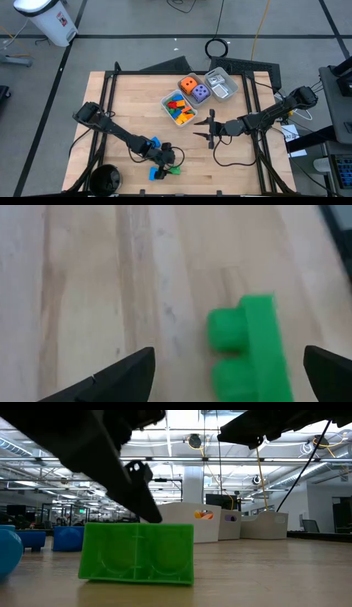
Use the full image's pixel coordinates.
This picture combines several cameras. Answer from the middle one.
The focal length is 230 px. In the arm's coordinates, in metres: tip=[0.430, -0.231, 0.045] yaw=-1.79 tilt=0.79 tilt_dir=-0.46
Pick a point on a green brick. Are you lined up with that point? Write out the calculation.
Green brick: at (251, 352)
Where the gripper would land if lowered vertically: (217, 362)
Offset right in the picture: about 0.017 m
Offset up in the picture: about 0.004 m
Picture right, in the arm's axes = (cos(yaw), sin(yaw)) = (cos(-1.79), sin(-1.79)) = (-0.217, -0.976)
Picture up, in the arm's axes = (-sin(yaw), cos(yaw)) = (0.976, -0.217)
Move = offset right * picture right + offset up * picture up = 0.017 * (-0.217, -0.976) + 0.004 * (0.976, -0.217) = (0.000, -0.017) m
Target = tip + move = (0.430, -0.231) + (0.000, -0.017) = (0.430, -0.248) m
Length of the move = sqrt(0.000^2 + (-0.017)^2) = 0.017 m
Lined up (within 0.02 m)? 0.017 < 0.02, so yes
